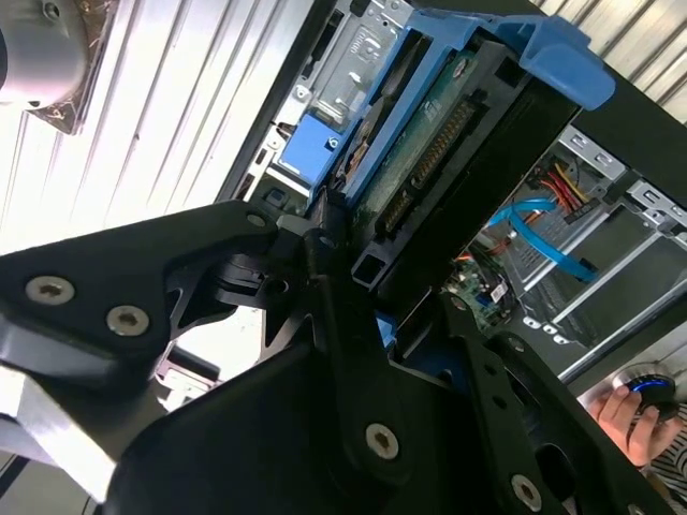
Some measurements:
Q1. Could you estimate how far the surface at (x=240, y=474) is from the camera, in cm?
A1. About 5.7 centimetres.

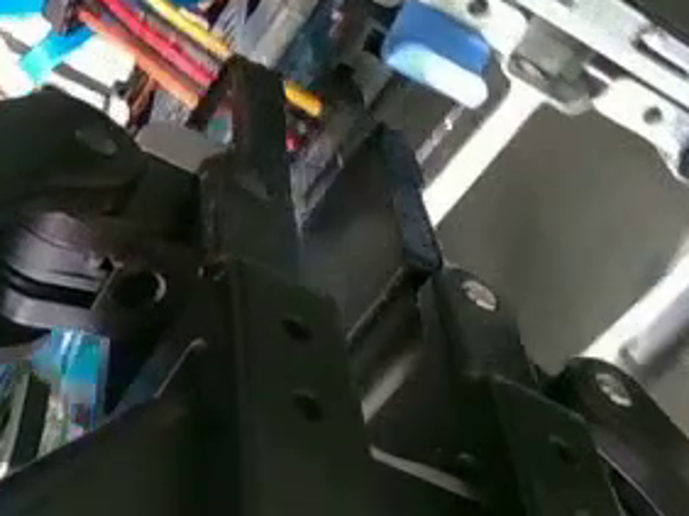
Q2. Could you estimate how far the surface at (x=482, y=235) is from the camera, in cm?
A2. About 27.1 centimetres.

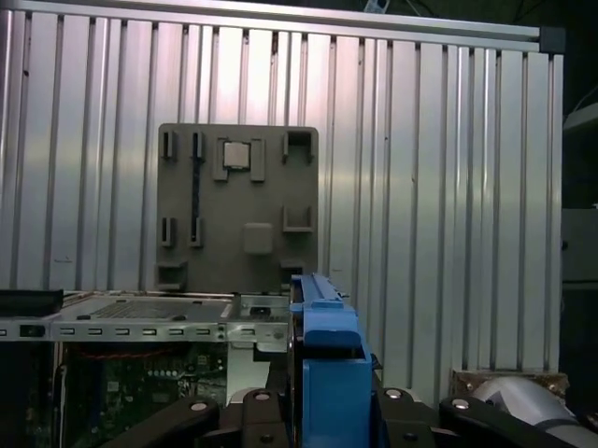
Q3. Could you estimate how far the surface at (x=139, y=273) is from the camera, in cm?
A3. About 47.8 centimetres.

